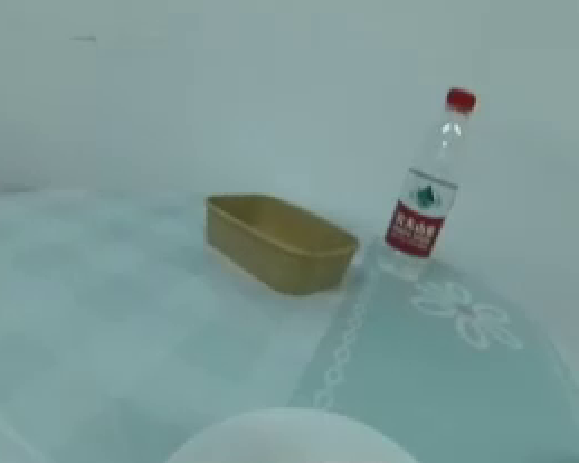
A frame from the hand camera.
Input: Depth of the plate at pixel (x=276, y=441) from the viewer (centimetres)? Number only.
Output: 14.8
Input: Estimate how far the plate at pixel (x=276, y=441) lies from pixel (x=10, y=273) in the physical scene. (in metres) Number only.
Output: 0.270
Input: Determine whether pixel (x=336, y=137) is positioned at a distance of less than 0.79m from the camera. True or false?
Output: True
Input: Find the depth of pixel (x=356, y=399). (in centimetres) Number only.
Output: 20.2
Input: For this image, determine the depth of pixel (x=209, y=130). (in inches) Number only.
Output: 24.7
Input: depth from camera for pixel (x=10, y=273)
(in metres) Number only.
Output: 0.246
